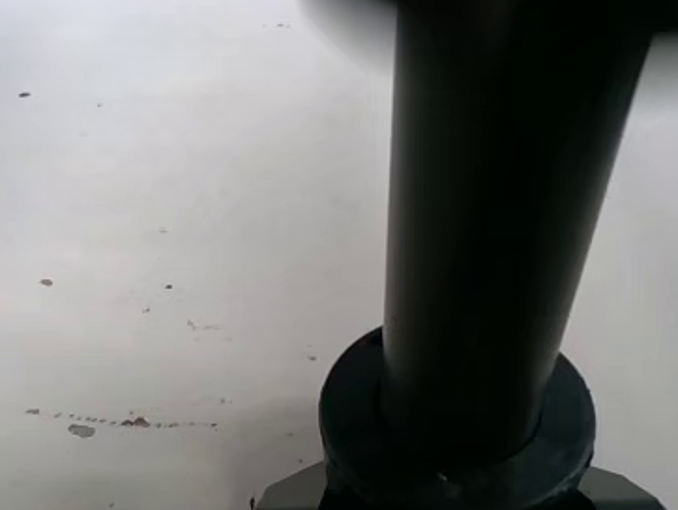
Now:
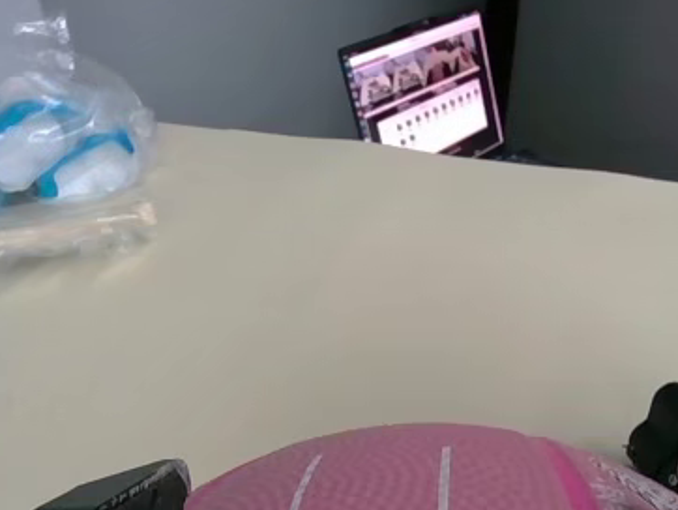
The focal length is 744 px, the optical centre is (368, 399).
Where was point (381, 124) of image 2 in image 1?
out of view
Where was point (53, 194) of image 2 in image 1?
out of view
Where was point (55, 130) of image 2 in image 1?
out of view
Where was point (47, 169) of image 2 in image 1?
out of view
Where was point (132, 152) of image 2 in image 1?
out of view
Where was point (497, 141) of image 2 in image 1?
out of view
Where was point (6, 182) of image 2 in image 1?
out of view
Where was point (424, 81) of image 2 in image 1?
out of view
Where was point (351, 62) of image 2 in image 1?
out of view
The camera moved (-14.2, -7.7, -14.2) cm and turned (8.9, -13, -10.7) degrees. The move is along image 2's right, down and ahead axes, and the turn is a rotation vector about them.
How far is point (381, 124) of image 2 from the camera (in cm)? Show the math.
In image 1: out of view, so can't triangulate
Estimated depth ~ 89.1 cm
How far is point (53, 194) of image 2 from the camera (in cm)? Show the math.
In image 1: out of view, so can't triangulate
Estimated depth ~ 54.1 cm
